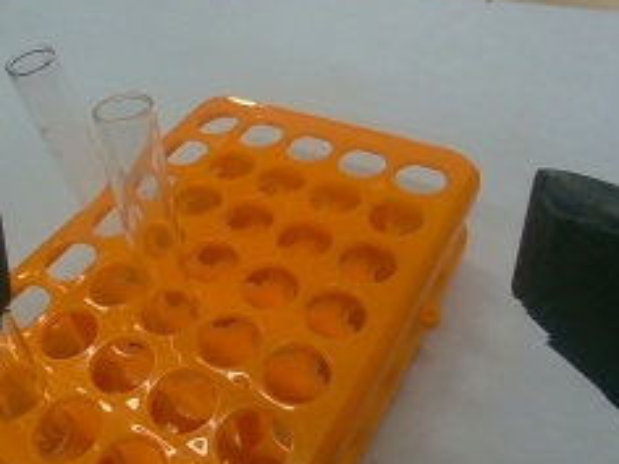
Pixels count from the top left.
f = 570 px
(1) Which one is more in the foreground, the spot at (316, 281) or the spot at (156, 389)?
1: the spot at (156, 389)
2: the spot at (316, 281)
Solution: 1
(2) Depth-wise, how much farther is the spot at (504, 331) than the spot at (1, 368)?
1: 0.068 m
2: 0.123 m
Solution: 1
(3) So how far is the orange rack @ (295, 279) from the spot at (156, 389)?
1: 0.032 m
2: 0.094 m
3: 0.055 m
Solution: 3
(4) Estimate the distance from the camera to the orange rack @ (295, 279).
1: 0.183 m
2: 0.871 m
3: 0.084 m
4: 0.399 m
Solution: 1
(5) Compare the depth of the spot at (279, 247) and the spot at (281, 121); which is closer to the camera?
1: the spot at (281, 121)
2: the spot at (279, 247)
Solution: 2
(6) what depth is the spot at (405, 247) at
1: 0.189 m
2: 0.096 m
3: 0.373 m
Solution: 1
